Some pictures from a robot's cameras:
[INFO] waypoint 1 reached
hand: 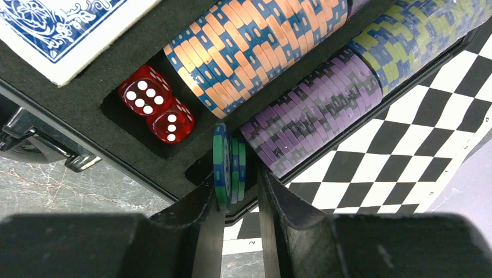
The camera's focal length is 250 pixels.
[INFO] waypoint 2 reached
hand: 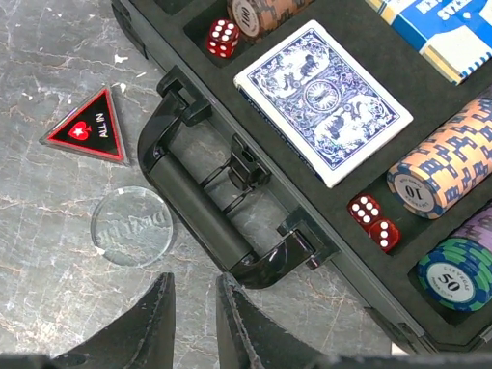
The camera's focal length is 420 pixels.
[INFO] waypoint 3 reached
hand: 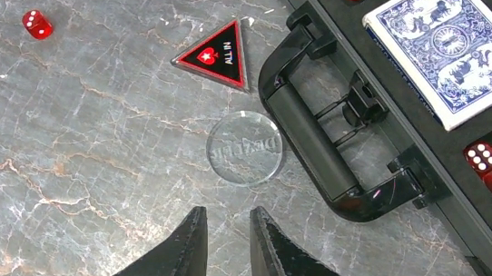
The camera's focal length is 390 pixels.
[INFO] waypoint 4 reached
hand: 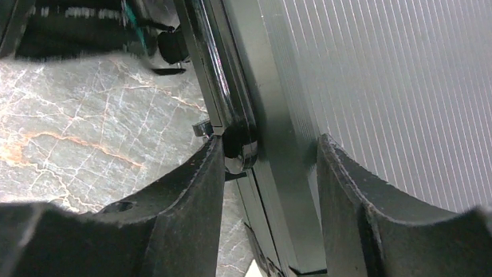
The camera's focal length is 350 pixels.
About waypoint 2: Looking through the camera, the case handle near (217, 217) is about 27.5 cm away.
